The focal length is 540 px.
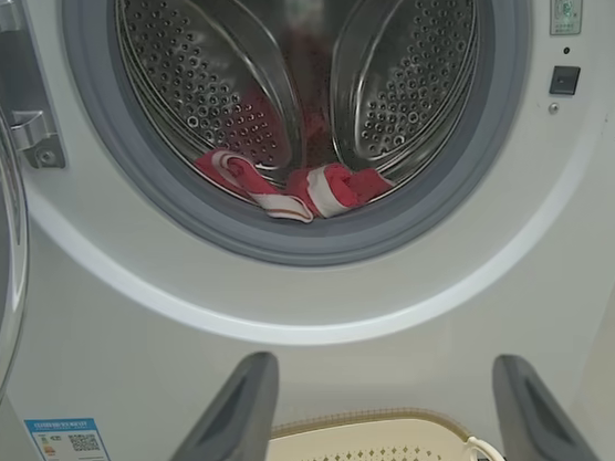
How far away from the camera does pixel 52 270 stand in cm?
44.9

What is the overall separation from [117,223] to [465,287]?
0.964ft

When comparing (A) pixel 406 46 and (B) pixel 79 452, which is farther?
(A) pixel 406 46

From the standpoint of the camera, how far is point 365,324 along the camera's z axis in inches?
19.32

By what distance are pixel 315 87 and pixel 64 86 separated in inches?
15.55

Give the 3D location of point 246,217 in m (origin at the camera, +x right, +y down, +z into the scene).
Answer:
(-0.049, -0.009, 0.471)

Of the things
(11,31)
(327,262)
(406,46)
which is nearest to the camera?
(11,31)

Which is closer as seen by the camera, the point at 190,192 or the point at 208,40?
the point at 190,192

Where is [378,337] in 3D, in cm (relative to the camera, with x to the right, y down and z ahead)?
(6.5, 9.9, 48.3)

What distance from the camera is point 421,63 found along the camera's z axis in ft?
2.292

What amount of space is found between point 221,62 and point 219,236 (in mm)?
357

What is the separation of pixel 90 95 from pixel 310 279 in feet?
0.689

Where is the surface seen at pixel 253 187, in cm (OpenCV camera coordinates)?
(-4.6, -3.7, 51.3)

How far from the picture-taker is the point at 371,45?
710 mm

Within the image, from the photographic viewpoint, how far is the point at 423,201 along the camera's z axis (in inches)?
17.42

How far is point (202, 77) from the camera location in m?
0.730

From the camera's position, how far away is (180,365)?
0.492 m

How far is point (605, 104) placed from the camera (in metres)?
0.394

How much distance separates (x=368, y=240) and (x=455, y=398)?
0.673ft

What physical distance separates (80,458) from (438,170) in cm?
44.7

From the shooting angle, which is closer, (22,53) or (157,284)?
(22,53)

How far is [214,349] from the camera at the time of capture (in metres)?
0.484

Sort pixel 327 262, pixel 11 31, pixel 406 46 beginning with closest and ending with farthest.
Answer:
pixel 11 31 < pixel 327 262 < pixel 406 46
